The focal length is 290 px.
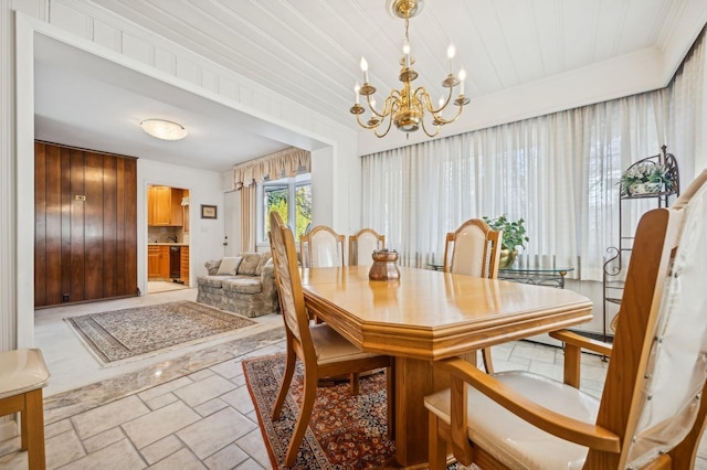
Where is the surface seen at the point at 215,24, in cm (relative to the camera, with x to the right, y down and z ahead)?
(-101, -154, 213)

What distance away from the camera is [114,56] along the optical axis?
2.04m

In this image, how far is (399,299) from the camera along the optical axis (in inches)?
45.8

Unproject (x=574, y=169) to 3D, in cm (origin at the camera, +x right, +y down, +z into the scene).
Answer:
(214, -63, 282)

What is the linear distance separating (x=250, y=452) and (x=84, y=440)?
87 cm

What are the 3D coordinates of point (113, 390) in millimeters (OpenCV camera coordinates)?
(-1617, 1044, 1964)

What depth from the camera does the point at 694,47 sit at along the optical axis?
6.48ft

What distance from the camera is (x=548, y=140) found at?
2.96m

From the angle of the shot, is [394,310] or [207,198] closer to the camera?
[394,310]

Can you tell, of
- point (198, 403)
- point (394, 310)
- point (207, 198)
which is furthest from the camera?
point (207, 198)

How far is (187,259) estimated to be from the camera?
21.8ft

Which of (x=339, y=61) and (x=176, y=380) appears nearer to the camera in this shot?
(x=176, y=380)

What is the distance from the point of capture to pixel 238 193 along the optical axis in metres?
6.61

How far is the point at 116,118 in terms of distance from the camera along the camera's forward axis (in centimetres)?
375

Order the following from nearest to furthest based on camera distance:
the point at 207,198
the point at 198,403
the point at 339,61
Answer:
the point at 198,403, the point at 339,61, the point at 207,198

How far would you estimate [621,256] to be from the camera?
2568mm

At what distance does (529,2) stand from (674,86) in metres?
1.47

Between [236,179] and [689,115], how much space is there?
6.36 meters

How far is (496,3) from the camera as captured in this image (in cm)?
194

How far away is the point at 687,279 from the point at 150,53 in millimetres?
3100

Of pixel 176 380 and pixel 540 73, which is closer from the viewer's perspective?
pixel 176 380

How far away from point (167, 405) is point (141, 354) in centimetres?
105

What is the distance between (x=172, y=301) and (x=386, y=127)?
437 cm
